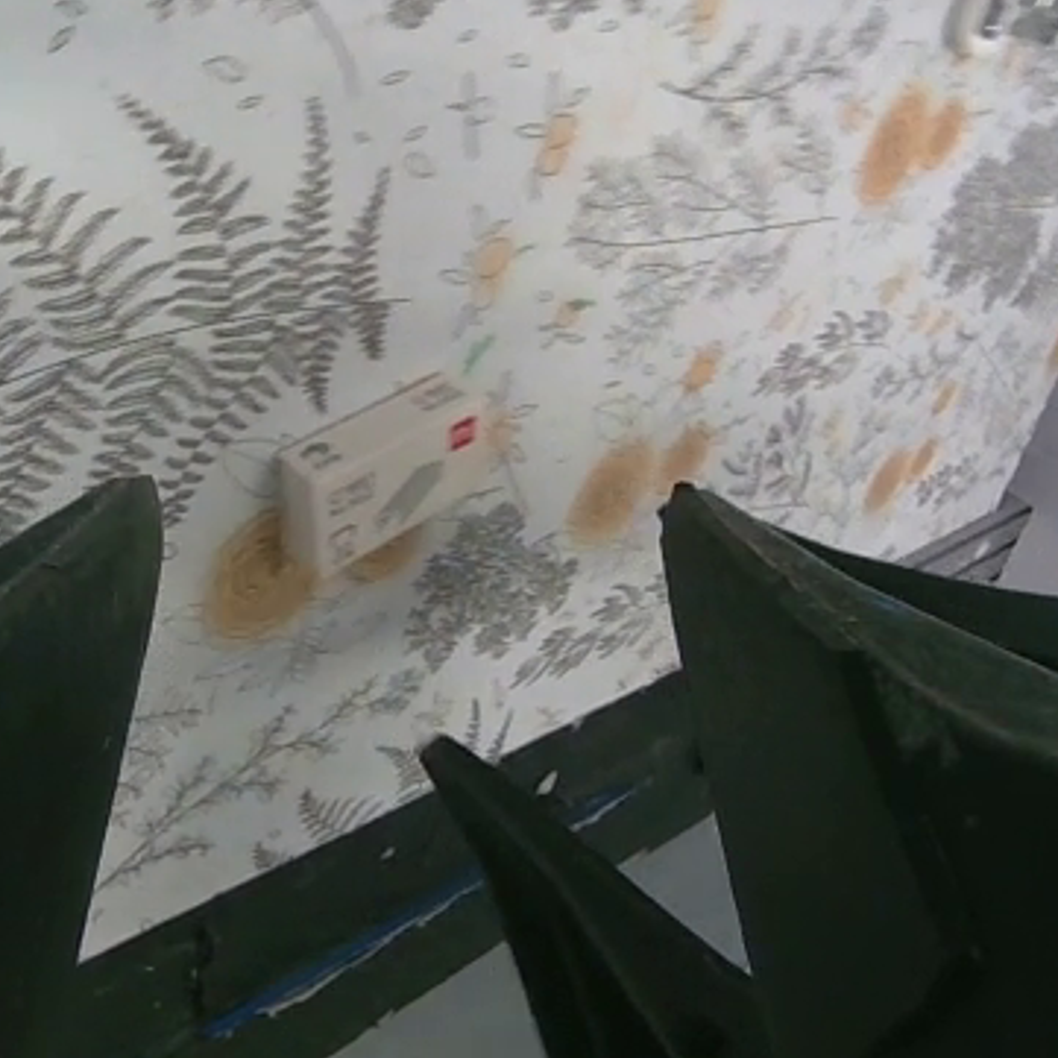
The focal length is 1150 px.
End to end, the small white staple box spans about 58mm.
